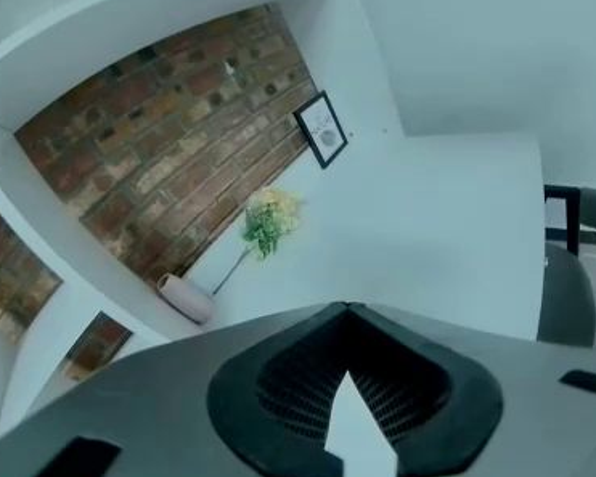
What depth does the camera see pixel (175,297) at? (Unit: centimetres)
Approximately 47.0 centimetres
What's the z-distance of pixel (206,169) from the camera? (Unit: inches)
Approximately 22.7 inches
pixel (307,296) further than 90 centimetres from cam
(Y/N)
N
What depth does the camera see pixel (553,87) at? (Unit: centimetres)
Approximately 27.2 centimetres
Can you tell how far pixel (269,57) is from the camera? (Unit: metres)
Approximately 0.589 metres
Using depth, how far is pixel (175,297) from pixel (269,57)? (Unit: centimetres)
Approximately 66.8 centimetres
